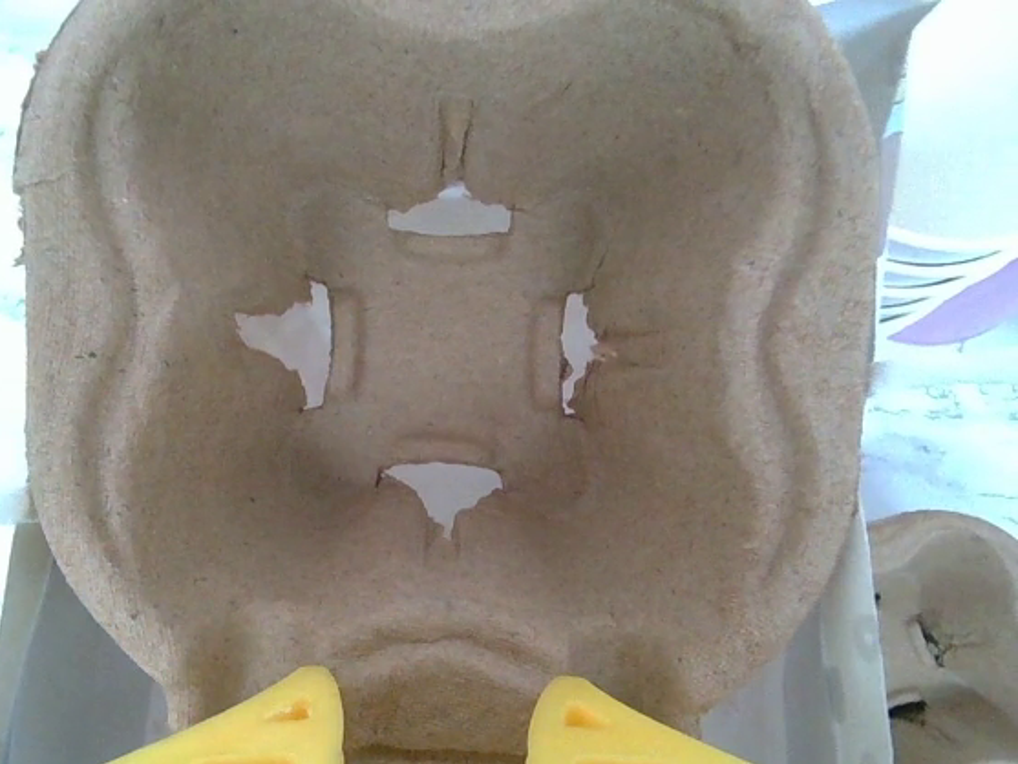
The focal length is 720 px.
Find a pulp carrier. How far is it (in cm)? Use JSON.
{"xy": [434, 366], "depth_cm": 13.9}
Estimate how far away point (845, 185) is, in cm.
8.9
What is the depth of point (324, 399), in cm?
13.8
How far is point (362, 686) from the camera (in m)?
0.093
